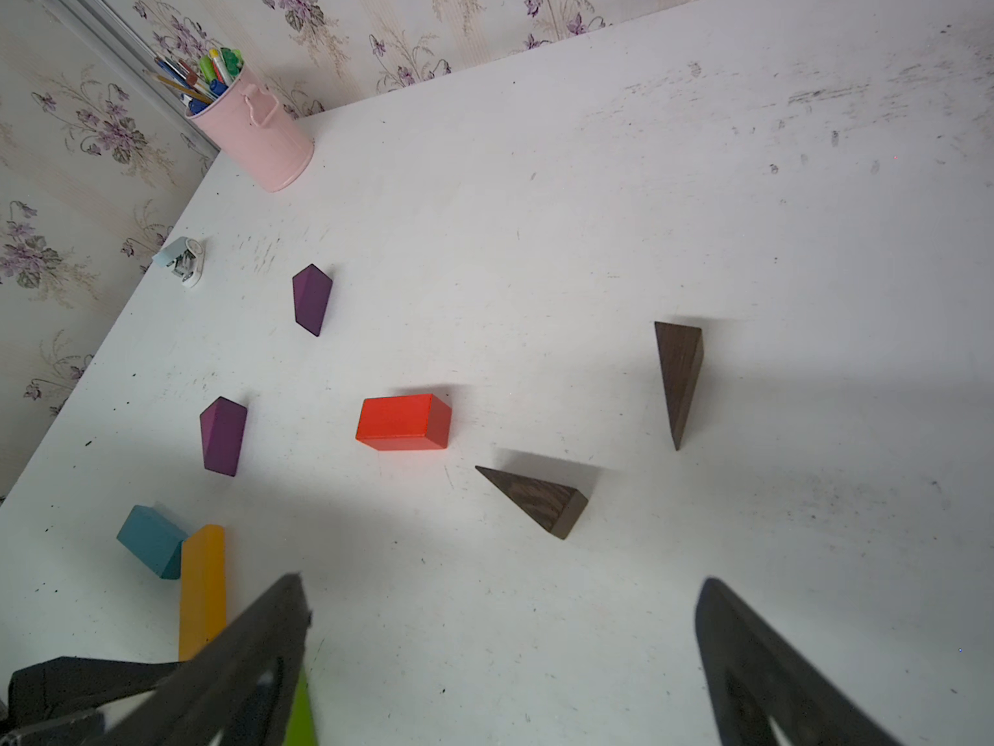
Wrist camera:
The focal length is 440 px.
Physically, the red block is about 7 centimetres in length.
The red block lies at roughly 30 centimetres from the camera.
